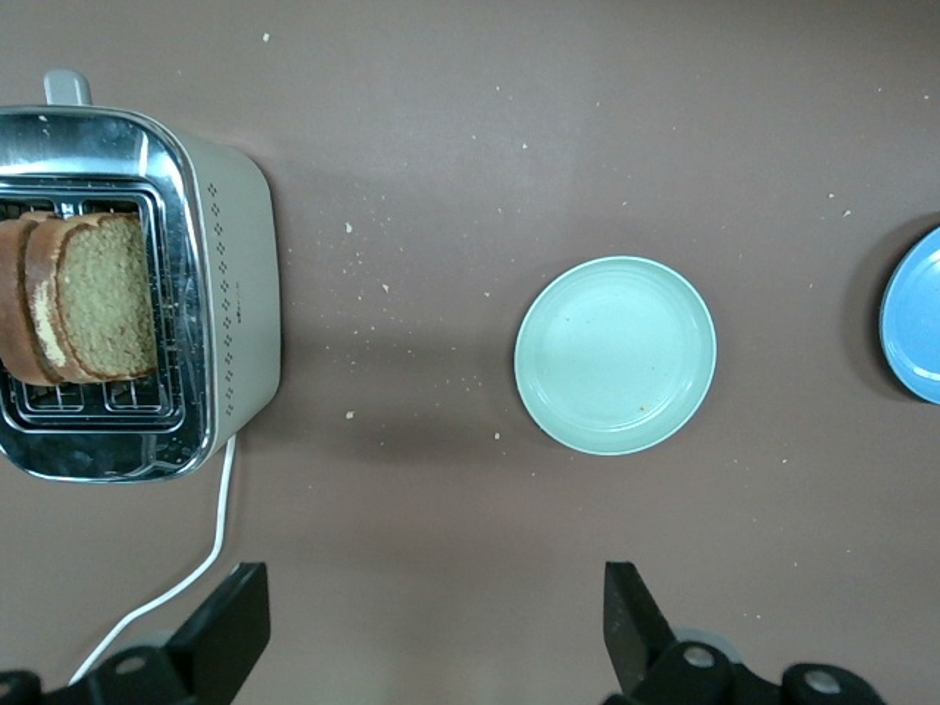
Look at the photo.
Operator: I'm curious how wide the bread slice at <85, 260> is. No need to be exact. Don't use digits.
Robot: Seventy-six millimetres.
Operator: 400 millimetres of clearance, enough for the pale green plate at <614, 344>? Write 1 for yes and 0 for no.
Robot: 1
